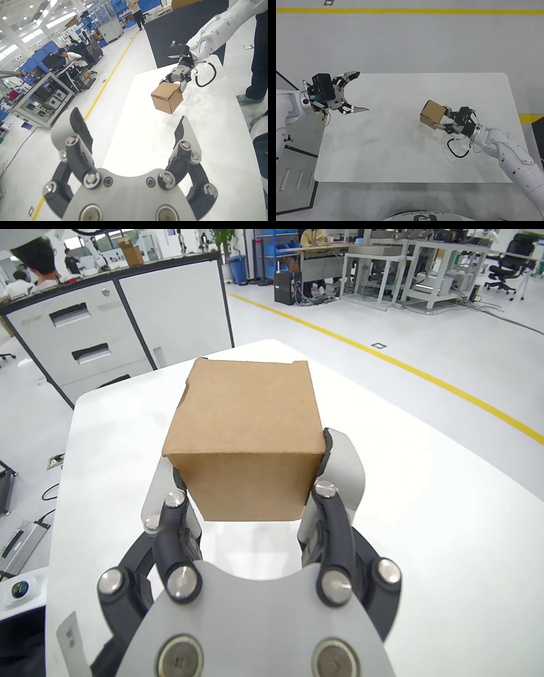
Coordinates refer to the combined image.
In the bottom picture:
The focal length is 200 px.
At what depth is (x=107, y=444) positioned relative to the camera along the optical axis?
38.2 centimetres

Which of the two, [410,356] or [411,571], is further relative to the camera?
[410,356]

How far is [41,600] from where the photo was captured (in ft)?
1.609

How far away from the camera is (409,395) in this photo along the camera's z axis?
1444 mm

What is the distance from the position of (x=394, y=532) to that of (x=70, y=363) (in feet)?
3.485

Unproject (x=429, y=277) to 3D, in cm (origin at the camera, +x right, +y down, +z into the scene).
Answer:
(230.9, -232.7, 244.9)

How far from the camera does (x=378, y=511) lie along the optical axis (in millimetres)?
254

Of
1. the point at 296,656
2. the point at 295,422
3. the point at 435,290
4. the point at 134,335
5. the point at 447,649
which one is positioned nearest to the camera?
the point at 296,656

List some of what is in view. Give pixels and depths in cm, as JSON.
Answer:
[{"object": "carton", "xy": [244, 441], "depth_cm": 9.8}]

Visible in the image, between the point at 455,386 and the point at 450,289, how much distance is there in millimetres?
2631

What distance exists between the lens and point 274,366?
0.136 meters

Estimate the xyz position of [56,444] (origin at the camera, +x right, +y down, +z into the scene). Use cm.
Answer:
(-142.2, -3.0, 138.8)

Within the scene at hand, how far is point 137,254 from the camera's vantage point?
0.756 m

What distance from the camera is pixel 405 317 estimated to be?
2.480 metres

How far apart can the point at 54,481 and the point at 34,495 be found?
4.59 inches

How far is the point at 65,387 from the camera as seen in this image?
748mm

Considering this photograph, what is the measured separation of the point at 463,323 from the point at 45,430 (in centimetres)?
451.4

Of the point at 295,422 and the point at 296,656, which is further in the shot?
the point at 295,422
